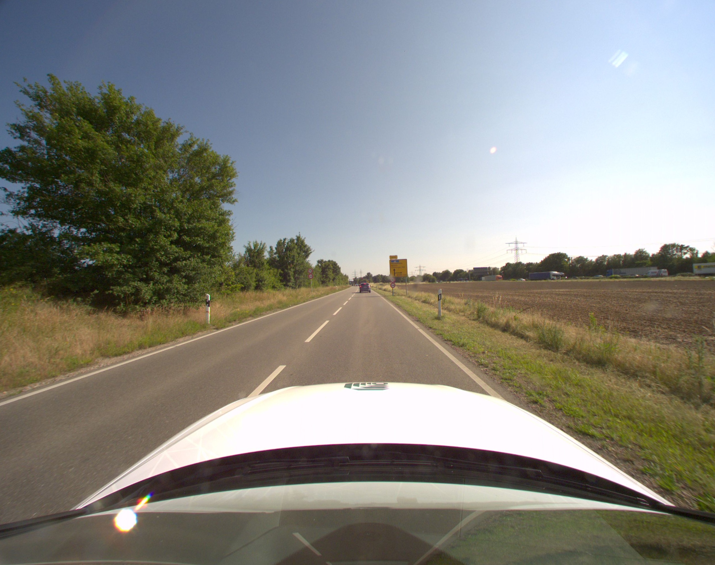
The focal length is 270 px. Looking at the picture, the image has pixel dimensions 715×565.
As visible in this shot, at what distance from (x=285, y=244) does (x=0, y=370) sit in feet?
109

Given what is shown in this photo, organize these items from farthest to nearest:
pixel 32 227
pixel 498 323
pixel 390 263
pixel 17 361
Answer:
1. pixel 390 263
2. pixel 32 227
3. pixel 498 323
4. pixel 17 361

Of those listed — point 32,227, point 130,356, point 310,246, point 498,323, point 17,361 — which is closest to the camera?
point 17,361

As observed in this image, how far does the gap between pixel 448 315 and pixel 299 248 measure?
1059 inches

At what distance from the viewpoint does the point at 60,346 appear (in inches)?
221

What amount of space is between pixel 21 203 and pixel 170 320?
301 inches

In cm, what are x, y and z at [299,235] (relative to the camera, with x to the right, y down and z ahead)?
(-817, -584, 3463)

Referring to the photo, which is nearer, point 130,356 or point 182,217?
point 130,356

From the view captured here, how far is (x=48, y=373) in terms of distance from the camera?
16.3 feet

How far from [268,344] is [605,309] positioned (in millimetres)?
16042

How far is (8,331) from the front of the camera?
4.92m

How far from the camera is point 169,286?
1047 centimetres

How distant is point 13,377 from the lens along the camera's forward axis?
467 cm

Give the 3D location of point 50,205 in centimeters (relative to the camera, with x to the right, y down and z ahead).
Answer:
(-1161, -277, 995)

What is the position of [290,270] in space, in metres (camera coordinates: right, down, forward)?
(-8.56, -1.21, 31.92)

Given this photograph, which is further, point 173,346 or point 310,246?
point 310,246

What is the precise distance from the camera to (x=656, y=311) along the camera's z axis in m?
12.1

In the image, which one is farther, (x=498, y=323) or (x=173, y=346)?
(x=498, y=323)

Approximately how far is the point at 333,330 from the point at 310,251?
30.0m

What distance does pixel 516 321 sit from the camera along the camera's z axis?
27.2ft

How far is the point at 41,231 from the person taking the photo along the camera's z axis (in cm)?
1042

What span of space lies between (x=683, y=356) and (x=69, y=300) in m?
15.3

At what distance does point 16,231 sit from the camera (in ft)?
30.2
